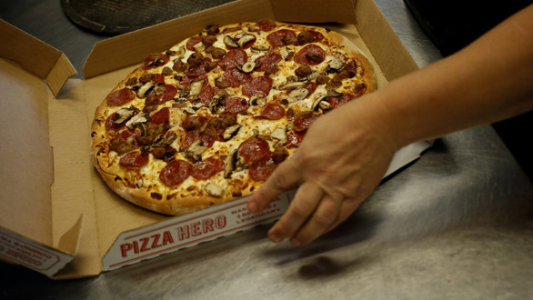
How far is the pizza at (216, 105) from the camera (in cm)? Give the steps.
Edge pixels: (122, 198), (325, 28)
Actual size ≈ 31.1 cm
Size in the image = √((325 − 122)² + (198 − 28)²) = 265 px
Focal length ≈ 600 px
Distance = focal length × actual size ÷ size in the image = 600 × 31.1 ÷ 265 = 70.4 cm
